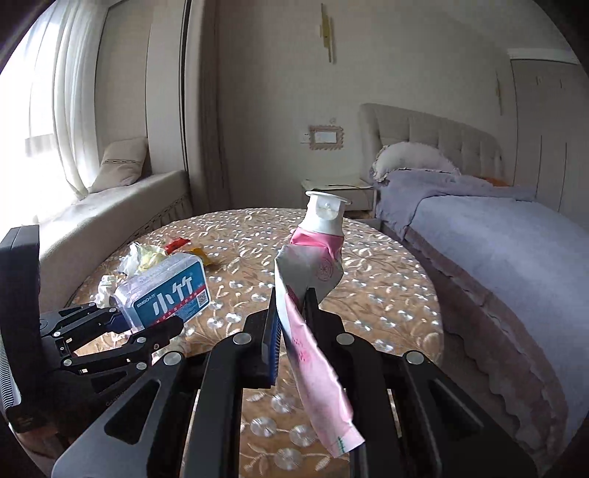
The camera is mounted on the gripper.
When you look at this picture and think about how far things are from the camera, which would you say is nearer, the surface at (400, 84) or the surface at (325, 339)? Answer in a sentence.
The surface at (325, 339) is closer.
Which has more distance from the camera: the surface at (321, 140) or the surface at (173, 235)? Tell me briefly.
The surface at (321, 140).
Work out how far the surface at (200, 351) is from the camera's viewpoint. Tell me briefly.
Roughly 249 mm.
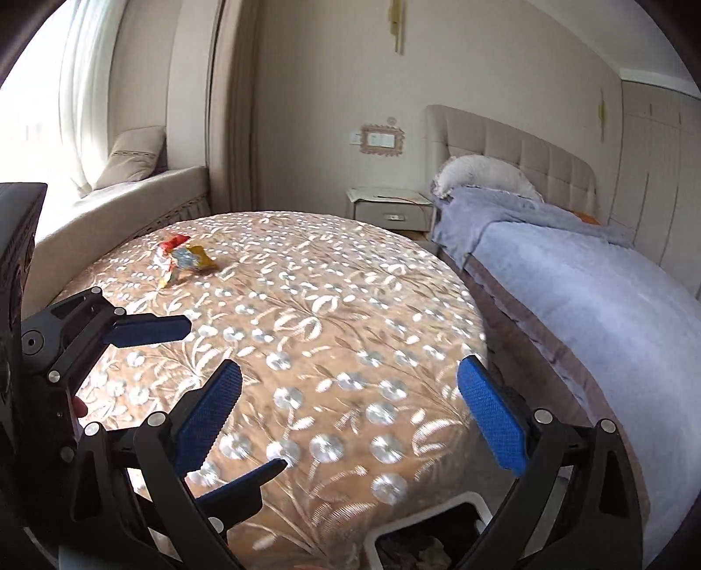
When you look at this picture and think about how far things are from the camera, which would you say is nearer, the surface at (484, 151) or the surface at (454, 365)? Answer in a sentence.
The surface at (454, 365) is closer.
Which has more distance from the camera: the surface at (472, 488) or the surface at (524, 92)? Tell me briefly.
The surface at (524, 92).
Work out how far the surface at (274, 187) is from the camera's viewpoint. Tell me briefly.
Roughly 1580 mm.
